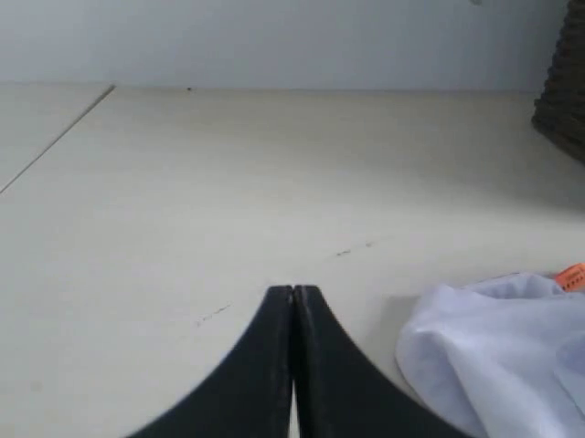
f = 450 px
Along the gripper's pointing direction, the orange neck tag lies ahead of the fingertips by 18.9 cm.
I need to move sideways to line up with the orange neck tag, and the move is 20.3 cm right.
